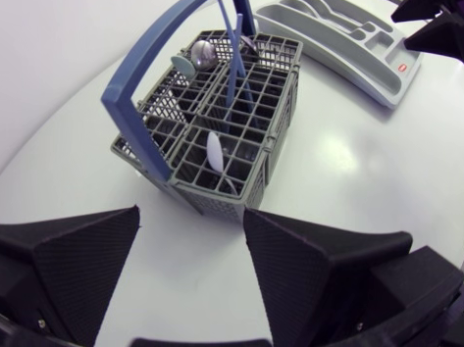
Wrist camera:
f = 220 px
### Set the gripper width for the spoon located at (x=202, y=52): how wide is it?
About 1 in.

